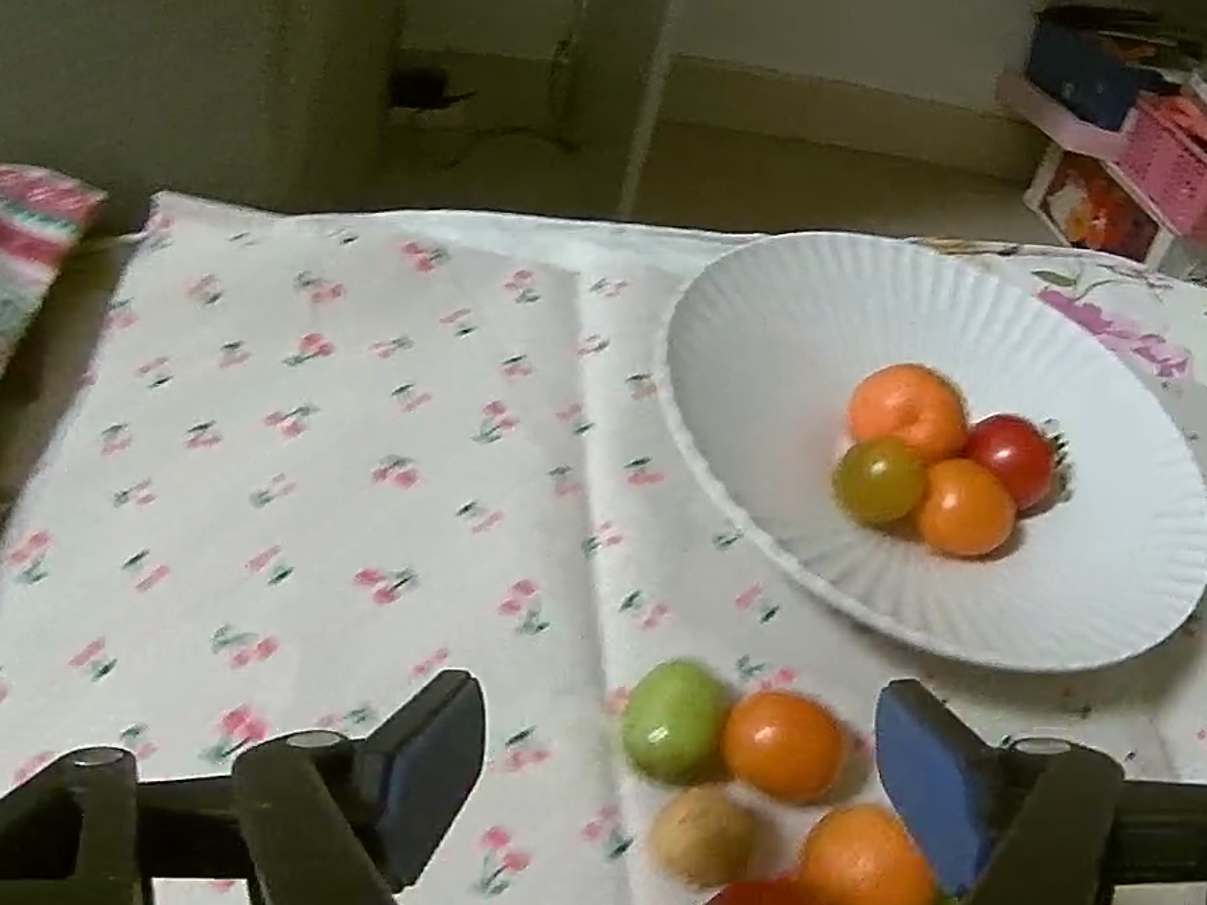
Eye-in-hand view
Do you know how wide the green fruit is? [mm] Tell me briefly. Edge to edge, the green fruit spans 26 millimetres.
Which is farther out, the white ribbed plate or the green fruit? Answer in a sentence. In this photo, of the white ribbed plate and the green fruit, the more distant one is the white ribbed plate.
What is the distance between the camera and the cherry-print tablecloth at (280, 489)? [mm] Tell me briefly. The cherry-print tablecloth sits 301 millimetres from the camera.
